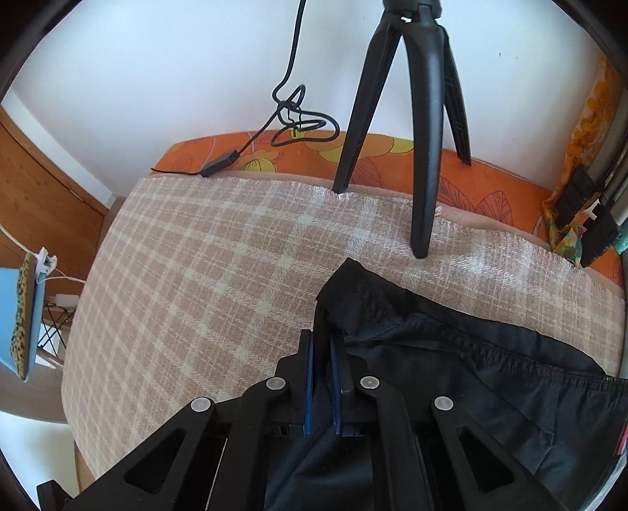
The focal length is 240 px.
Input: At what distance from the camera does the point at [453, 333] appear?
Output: 13.7 centimeters.
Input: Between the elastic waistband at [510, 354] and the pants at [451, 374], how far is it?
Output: 4.7 centimeters.
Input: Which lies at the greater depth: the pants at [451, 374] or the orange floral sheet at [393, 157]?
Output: The orange floral sheet.
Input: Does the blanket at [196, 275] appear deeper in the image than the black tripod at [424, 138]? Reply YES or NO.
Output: YES.
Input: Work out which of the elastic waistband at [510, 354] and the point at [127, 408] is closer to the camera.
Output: The elastic waistband at [510, 354].
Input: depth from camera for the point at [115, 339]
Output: 22.8 centimeters.
